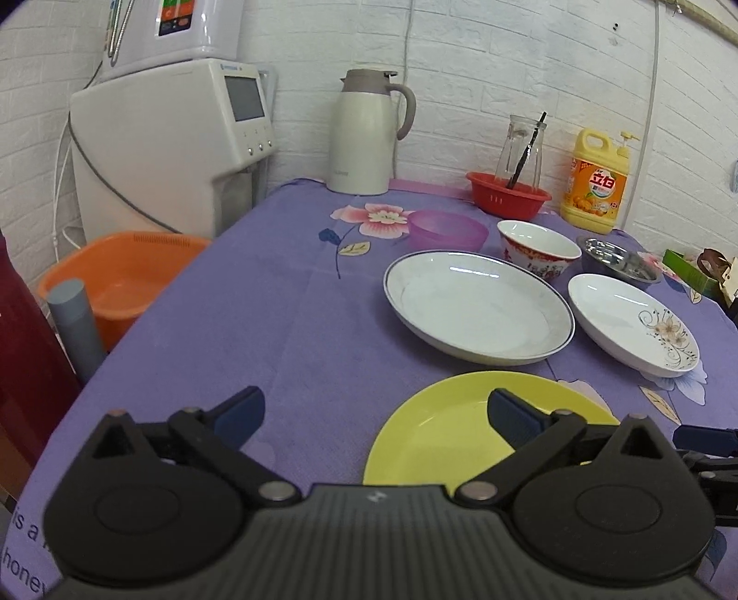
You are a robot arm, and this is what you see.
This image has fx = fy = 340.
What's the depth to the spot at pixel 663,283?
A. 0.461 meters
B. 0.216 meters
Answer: A
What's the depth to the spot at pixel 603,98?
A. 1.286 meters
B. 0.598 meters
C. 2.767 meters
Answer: B
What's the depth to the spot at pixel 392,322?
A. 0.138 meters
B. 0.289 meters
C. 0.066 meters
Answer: B
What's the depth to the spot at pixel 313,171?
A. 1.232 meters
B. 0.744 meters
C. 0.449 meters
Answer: B
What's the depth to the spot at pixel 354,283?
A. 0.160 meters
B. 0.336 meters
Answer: B
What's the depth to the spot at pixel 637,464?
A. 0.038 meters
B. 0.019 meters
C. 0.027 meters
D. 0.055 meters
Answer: D
